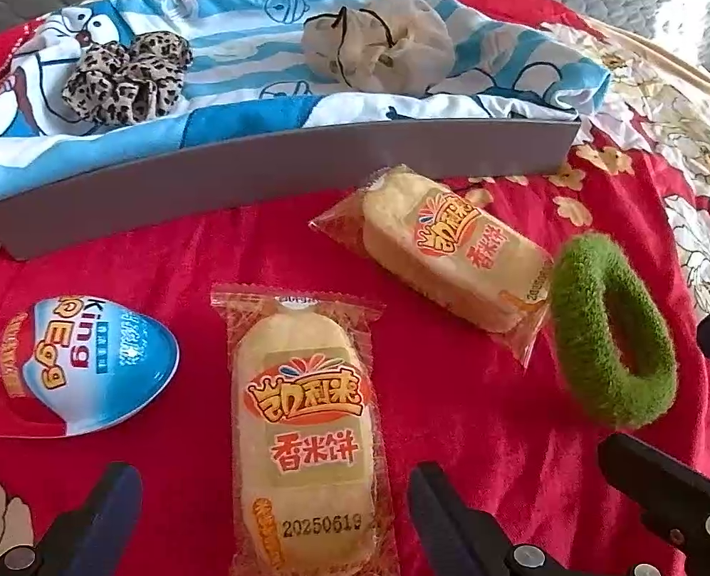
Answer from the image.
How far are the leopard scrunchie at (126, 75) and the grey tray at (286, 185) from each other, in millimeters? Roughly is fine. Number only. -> 127
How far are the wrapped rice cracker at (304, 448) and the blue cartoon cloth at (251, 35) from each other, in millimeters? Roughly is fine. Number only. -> 310
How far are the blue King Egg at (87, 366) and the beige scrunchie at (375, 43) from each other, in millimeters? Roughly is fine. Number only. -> 220
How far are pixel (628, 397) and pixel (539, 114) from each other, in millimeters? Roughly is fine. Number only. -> 144
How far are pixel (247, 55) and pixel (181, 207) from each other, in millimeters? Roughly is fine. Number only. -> 160
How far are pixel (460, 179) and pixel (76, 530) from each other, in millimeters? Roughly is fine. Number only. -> 217
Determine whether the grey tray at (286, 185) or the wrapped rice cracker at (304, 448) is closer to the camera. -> wrapped rice cracker
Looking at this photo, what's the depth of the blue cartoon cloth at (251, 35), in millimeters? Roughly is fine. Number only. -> 296
